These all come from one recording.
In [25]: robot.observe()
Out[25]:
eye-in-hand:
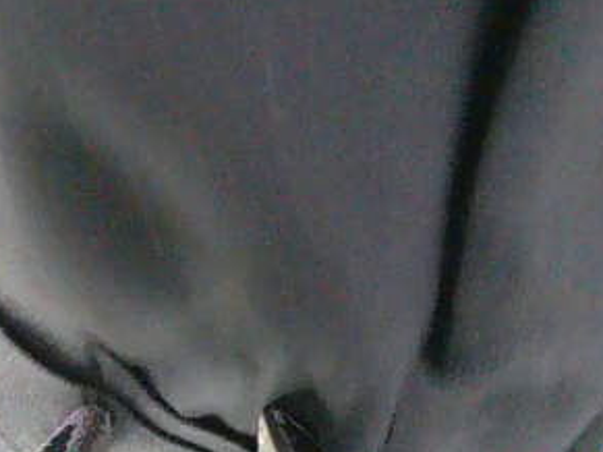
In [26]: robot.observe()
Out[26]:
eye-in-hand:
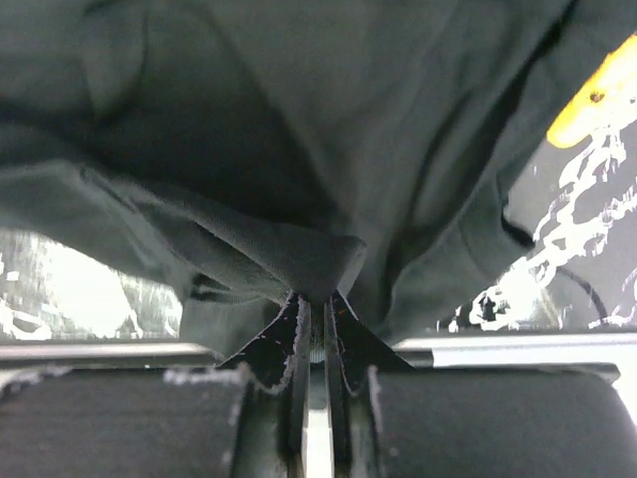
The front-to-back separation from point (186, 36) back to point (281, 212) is 4.7 cm.
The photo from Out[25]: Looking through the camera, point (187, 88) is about 10.0 cm away.
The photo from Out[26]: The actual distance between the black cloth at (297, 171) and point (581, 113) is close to 12.5 cm.
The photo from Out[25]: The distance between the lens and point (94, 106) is 10.4 cm.
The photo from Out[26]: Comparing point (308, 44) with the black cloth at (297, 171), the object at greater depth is the black cloth at (297, 171).
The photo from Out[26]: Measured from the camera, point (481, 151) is 17.2 cm away.
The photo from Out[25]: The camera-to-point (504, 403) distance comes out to 12.5 cm.
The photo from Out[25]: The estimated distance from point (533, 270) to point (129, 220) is 5.5 cm.
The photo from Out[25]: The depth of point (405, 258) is 11.2 cm.
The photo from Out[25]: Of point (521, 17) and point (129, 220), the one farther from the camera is point (129, 220).
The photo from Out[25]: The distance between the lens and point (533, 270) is 10.9 cm.
